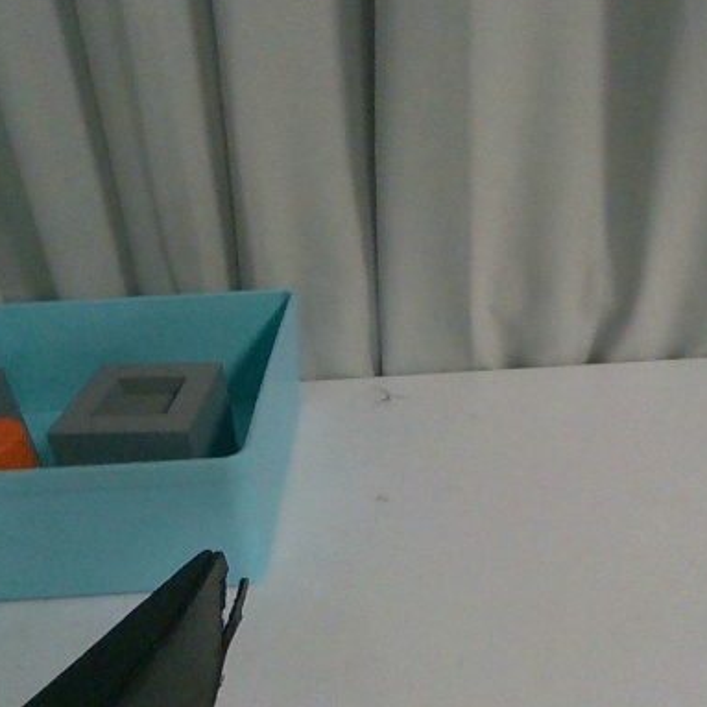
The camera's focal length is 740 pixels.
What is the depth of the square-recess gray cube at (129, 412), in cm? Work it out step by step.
True size: about 11.2 cm
Endpoints: (62, 416), (230, 408)
Size in pixels = sqrt((230 - 62)^2 + (416 - 408)^2) = 168 px
Distance = focal length * true size / size in pixels = 740 * 11.2 / 168 = 49.3 cm
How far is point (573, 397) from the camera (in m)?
0.646
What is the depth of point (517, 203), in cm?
61.3
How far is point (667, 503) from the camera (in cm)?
52.4
